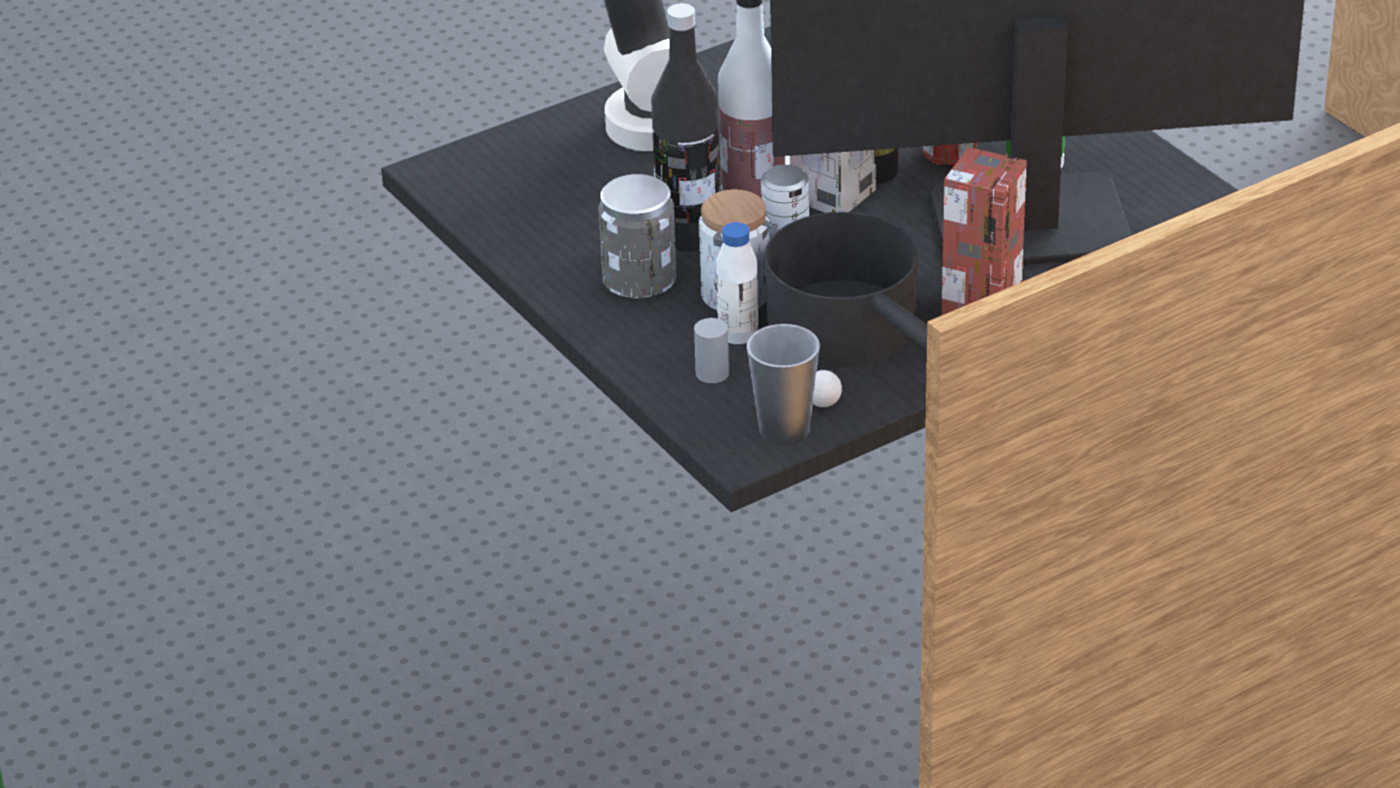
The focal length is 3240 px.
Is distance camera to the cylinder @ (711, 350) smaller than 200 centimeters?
no
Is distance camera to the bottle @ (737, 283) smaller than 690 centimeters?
yes
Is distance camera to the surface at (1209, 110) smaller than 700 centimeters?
yes
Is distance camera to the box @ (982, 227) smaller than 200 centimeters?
no
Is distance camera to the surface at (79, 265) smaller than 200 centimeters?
no
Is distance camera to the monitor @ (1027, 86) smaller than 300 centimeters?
no
